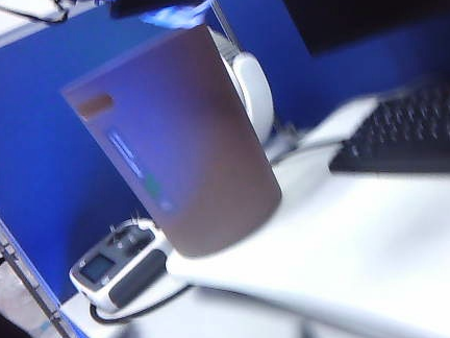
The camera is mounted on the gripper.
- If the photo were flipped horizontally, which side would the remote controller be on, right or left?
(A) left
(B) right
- B
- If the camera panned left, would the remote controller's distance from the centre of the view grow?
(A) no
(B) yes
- A
